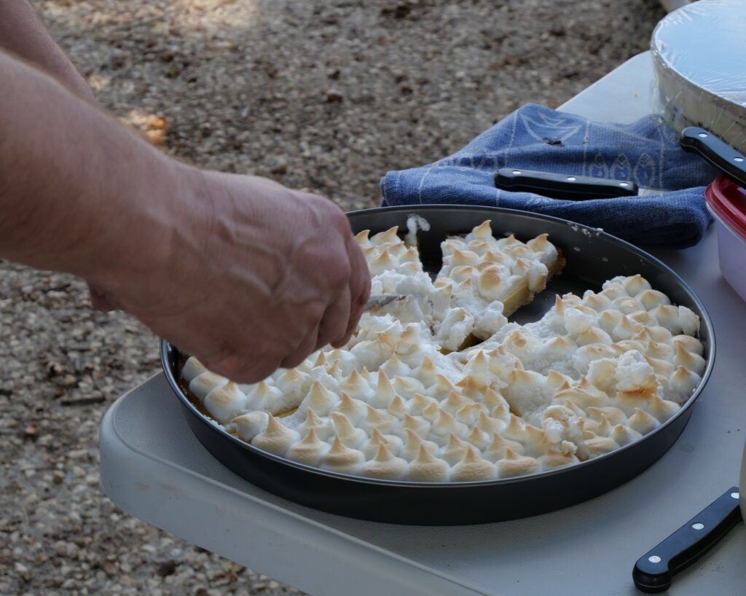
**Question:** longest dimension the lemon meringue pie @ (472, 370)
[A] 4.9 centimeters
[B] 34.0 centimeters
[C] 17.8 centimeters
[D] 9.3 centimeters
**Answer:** B

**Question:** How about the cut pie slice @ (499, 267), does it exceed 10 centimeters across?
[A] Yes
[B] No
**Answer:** B

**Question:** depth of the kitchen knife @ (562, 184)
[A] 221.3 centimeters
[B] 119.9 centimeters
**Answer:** B

